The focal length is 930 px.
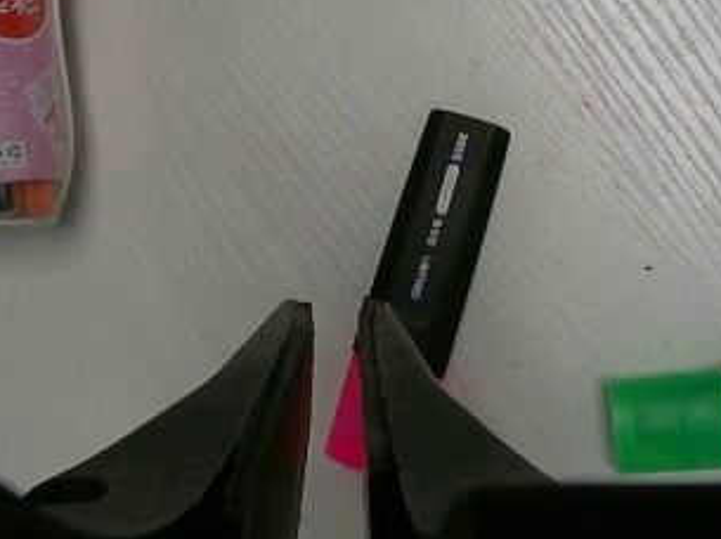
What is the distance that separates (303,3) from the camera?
10.79 inches

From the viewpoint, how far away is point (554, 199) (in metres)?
0.264

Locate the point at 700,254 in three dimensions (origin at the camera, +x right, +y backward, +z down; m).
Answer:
(0.095, -0.256, -0.004)

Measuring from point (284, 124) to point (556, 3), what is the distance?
87 millimetres

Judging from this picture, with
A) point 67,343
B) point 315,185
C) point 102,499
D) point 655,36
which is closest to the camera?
point 102,499

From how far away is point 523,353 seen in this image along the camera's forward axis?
26.9 centimetres

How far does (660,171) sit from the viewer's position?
10.11 inches

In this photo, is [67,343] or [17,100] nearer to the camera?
[17,100]

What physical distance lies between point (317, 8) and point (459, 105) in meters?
0.052

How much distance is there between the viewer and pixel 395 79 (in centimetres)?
27.0

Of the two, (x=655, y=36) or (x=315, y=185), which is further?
(x=315, y=185)

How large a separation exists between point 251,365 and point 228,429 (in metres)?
0.022

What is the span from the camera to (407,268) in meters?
0.260

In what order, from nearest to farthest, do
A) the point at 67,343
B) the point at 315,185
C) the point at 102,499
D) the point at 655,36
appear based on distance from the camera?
1. the point at 102,499
2. the point at 655,36
3. the point at 315,185
4. the point at 67,343

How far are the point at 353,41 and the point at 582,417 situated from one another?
0.420ft

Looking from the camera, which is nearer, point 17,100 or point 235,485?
point 235,485

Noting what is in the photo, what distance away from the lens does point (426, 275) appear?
25.8 centimetres

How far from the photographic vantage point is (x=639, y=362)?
26.2 cm

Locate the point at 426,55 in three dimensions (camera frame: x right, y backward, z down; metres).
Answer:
(0.019, -0.268, -0.063)

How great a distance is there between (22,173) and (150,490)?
0.202 metres

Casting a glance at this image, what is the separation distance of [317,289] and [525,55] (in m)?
0.092

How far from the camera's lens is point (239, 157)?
0.925 ft

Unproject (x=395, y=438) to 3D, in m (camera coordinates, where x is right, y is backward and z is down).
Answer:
(0.003, -0.091, 0.016)
